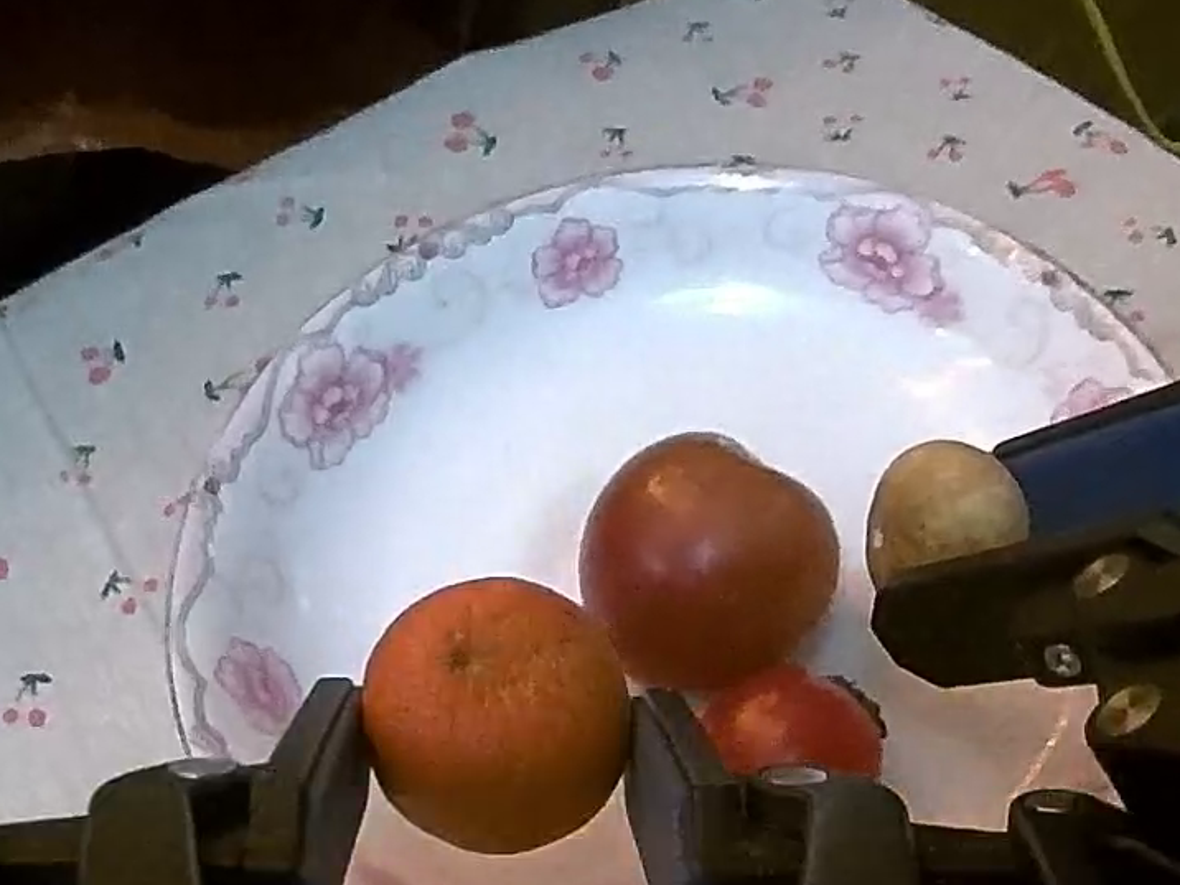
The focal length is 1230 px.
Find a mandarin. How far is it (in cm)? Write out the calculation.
Location: (498, 714)
Endpoints: (463, 581), (533, 851)
Apparent size = sqrt((533 - 463)^2 + (851 - 581)^2) = 279 px
True size ≈ 3.4 cm
Depth = focal length * true size / apparent size = 1230 * 3.4 / 279 = 15.0 cm
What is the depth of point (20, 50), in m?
0.335
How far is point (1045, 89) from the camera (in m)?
0.314
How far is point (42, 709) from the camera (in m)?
0.230
